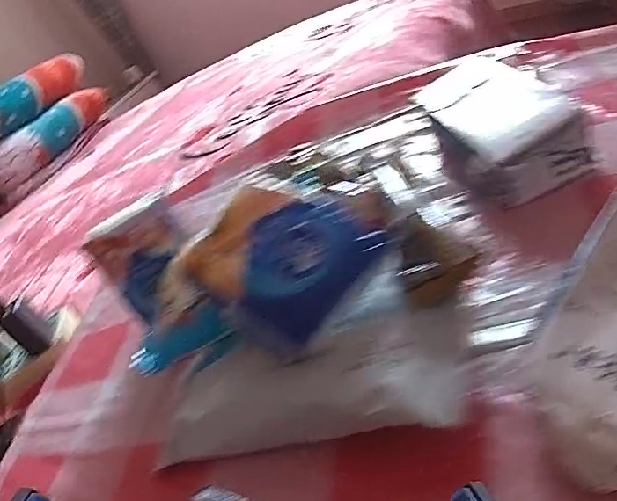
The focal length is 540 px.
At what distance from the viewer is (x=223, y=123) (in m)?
1.021

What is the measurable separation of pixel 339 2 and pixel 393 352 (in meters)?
2.671

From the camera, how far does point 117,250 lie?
0.290 metres

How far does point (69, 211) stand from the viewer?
3.876 feet

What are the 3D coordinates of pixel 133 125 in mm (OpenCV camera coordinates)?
(-570, -434, 1719)

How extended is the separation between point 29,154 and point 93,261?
187.3 centimetres

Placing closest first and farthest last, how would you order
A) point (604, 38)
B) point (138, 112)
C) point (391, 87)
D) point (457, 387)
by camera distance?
point (457, 387) → point (604, 38) → point (391, 87) → point (138, 112)

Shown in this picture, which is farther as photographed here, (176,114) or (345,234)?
(176,114)

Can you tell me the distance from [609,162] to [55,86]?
225.1 centimetres

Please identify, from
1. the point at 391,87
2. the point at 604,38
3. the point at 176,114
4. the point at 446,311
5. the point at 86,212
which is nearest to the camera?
the point at 446,311

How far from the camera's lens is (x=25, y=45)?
255.5 centimetres

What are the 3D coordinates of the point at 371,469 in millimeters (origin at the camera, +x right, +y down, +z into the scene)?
(23, 74, 174)

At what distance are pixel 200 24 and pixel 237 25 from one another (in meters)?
0.219

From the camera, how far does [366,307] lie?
0.647 feet

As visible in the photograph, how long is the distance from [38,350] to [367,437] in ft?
1.806

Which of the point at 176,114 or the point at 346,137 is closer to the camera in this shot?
the point at 346,137

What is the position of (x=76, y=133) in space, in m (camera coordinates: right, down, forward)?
(-0.937, -0.516, 2.068)

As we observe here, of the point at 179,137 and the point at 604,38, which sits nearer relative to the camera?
the point at 604,38

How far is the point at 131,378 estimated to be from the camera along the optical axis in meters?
0.298

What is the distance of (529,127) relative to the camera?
23.9 cm

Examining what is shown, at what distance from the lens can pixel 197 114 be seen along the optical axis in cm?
124.0

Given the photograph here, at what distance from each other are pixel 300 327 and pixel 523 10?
2588mm

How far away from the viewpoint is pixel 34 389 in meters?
0.595
